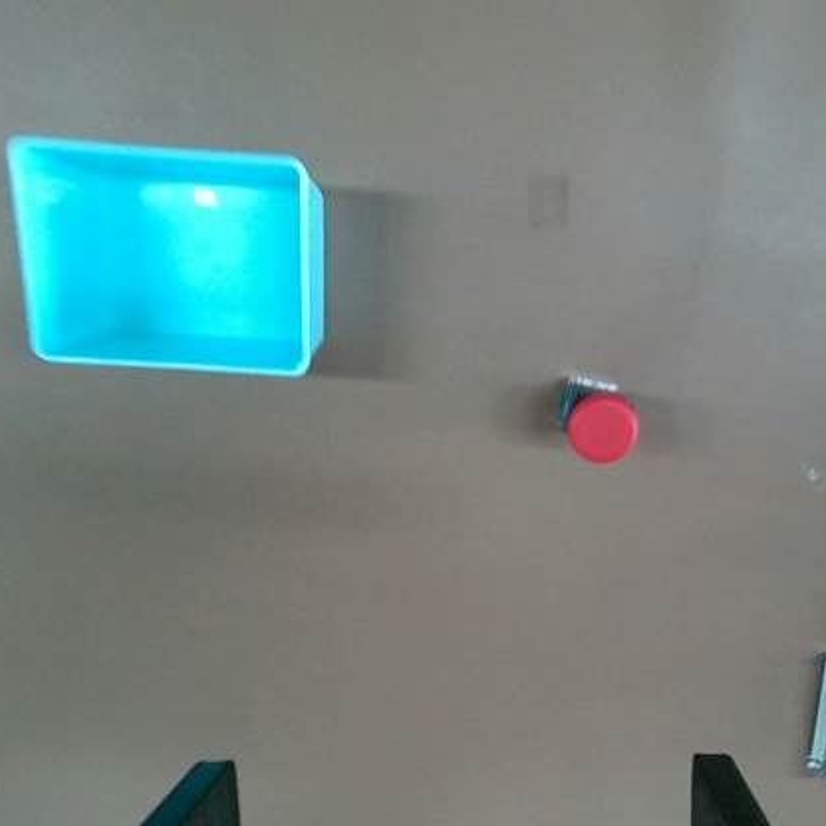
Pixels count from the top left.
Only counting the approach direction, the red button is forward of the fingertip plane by 263 millimetres.
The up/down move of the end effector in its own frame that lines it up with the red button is 71 millimetres up.
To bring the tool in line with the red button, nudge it right.
